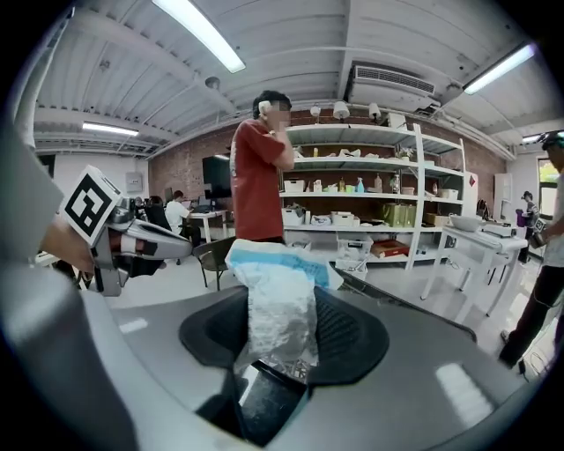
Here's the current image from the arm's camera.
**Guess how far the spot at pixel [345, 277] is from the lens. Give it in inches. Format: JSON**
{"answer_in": 20.2}

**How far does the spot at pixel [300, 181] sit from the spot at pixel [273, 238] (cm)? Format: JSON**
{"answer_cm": 109.8}

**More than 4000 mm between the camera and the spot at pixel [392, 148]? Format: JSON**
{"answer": false}

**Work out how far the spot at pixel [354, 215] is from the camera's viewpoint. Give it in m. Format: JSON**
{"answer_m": 2.008}

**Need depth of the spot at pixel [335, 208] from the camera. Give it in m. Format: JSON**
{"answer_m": 2.059}

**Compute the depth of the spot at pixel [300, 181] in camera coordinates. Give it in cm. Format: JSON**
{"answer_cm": 154.5}

